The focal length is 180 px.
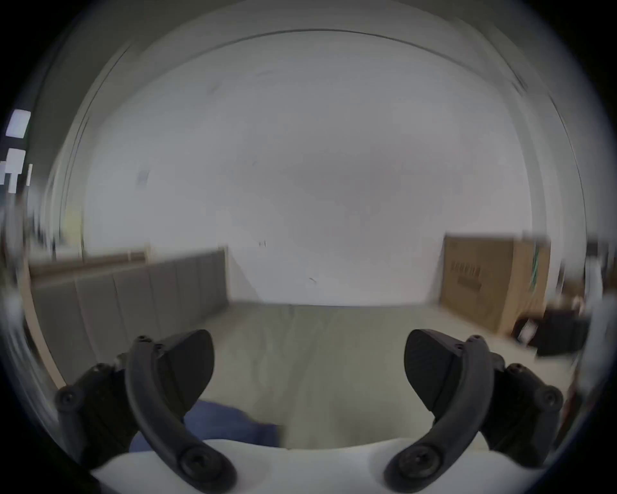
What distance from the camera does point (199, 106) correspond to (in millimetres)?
1140

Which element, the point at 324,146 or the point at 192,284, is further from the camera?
the point at 324,146

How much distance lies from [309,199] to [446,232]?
3.253 ft

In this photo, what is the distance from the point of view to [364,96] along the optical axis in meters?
1.035

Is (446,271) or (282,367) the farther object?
(446,271)

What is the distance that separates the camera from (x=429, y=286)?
1.086m

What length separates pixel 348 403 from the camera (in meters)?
0.373

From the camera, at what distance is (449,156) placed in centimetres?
100.8

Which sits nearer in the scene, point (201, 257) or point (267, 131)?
point (201, 257)

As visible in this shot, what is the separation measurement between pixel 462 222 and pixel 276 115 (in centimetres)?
157.6

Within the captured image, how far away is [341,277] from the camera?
3.720 ft

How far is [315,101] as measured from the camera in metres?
1.069

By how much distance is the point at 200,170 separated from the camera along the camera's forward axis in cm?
117.0

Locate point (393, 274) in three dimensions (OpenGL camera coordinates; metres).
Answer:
(0.549, -0.176, -1.104)

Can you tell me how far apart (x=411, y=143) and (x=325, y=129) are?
0.627 m

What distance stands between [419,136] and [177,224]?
1971mm

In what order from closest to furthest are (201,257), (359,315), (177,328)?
(177,328) < (201,257) < (359,315)

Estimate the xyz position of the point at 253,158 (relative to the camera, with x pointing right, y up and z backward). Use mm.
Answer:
(-380, 620, -1132)

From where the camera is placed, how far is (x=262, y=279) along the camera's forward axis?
117.9 centimetres

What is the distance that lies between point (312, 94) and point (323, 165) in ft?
2.067

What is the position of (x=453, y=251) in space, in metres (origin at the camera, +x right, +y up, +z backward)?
(0.970, -0.026, -0.979)

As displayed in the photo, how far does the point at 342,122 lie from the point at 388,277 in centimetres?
110.1

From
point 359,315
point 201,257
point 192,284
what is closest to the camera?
point 192,284
